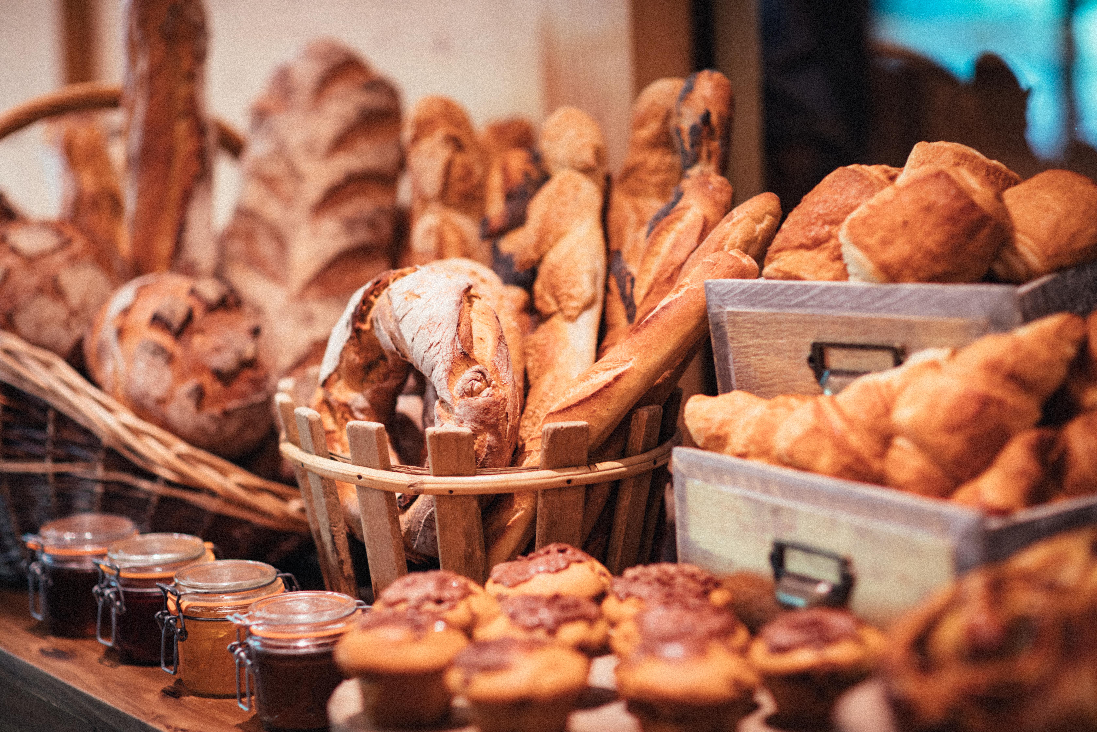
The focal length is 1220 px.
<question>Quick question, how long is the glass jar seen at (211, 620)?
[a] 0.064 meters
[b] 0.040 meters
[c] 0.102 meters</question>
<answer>c</answer>
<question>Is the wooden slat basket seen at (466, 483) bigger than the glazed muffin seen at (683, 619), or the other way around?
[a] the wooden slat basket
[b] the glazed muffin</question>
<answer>a</answer>
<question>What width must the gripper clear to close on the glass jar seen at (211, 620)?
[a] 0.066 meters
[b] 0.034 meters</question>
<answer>a</answer>
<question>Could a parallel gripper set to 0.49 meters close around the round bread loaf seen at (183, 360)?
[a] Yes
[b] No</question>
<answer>a</answer>
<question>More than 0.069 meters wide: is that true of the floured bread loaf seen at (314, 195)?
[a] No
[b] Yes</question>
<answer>b</answer>
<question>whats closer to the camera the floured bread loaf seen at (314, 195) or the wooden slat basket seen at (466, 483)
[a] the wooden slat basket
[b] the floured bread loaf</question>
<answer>a</answer>
